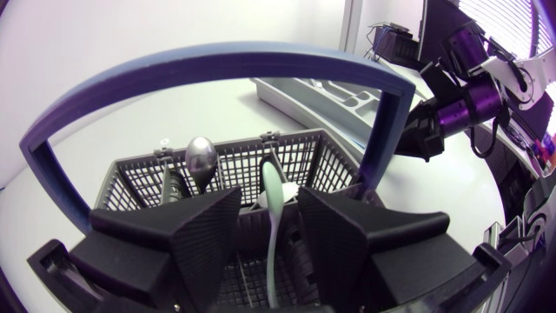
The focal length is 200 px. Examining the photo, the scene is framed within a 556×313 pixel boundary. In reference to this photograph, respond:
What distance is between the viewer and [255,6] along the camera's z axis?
1.998 feet

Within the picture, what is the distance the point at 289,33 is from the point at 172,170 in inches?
32.49

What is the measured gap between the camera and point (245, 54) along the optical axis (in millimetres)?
49

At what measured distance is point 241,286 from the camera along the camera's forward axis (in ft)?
0.537

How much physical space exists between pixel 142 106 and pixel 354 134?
1.772 feet

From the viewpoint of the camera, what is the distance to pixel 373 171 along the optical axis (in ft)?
0.412

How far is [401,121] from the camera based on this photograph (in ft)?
0.303

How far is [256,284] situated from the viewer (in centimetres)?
16.3

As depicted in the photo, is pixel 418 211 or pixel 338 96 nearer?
pixel 418 211

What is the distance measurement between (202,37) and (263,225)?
610 mm

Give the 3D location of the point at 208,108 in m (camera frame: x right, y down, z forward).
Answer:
(-0.148, -0.081, 0.451)

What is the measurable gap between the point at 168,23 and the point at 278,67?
1.938 ft

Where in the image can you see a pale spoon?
(274,186)

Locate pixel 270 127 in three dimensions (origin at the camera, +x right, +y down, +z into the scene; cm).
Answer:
(0.2, -2.9, 39.7)

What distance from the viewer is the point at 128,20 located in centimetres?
35.3

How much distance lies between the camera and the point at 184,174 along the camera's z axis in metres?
0.188

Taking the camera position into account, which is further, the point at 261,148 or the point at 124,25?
the point at 124,25

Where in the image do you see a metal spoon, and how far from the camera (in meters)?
(201, 158), 0.168 meters

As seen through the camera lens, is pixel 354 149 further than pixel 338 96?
No
